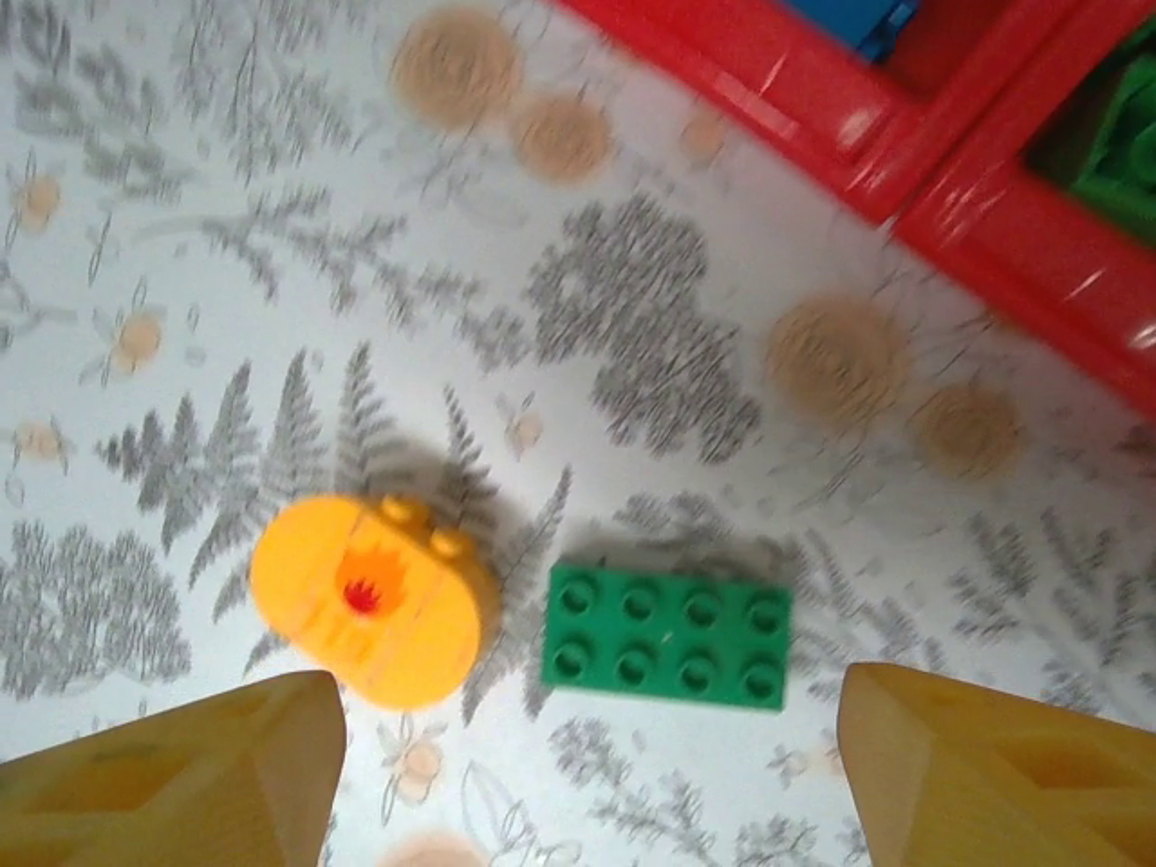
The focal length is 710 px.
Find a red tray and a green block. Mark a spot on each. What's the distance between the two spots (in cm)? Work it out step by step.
Red tray: at (994, 224), depth: about 16.5 cm
Green block: at (636, 633), depth: about 18.2 cm
Difference across the image: about 13.1 cm
Depth difference = 18.2 - 16.5 = 1.7 cm
Straight-line distance = sqrt(difference across the image^2 + depth difference^2) = sqrt(13.1^2 + 1.7^2) = 13.2 cm
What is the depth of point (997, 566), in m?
0.197
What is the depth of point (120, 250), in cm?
22.2
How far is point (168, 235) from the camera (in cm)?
22.1
